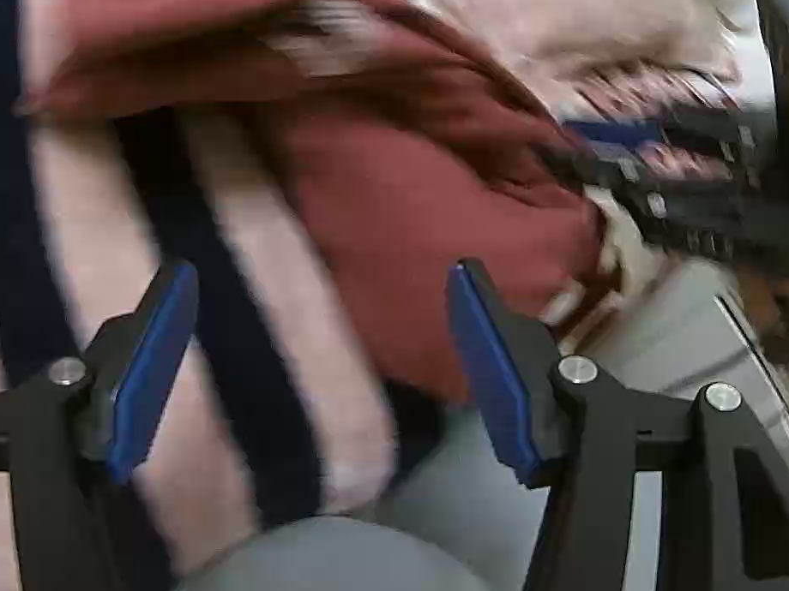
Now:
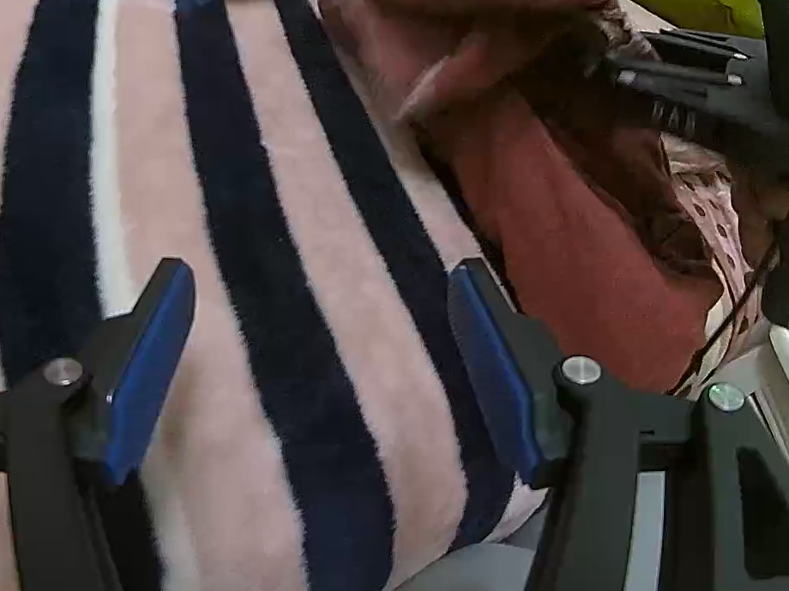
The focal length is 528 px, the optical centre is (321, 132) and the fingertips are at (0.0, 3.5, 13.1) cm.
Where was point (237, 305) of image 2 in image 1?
out of view
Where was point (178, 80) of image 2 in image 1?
out of view
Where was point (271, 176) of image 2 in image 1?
[36, 156]
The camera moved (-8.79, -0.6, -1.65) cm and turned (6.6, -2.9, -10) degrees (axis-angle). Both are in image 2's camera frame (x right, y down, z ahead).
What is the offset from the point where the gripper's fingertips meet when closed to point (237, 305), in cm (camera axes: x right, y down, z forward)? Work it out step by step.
Same point in image 1: out of view, so can't triangulate
Depth by eye ≈ 16.3 cm
Right of the camera ≈ -2.7 cm
Down from the camera ≈ 5.6 cm
From the fingertips = (right, down, depth) − fingertips = (-2.7, 5.6, 16.3) − (0.0, 3.5, 13.1) = (-2.7, 2.1, 3.2) cm
Between the fingers? no
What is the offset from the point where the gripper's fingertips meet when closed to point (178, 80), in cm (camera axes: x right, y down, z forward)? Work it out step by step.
Same point in image 1: out of view, so can't triangulate
Depth by eye ≈ 22.8 cm
Right of the camera = (x − centre x) × depth ÷ focal length = (178 − 321) × 22.8 ÷ 528 = -6.2 cm
Down from the camera = (y − centre y) × depth ÷ focal length = (80 − 132) × 22.8 ÷ 528 = -2.2 cm
From the fingertips = (right, down, depth) − fingertips = (-6.2, -2.2, 22.8) − (0.0, 3.5, 13.1) = (-6.2, -5.7, 9.7) cm
Between the fingers? no
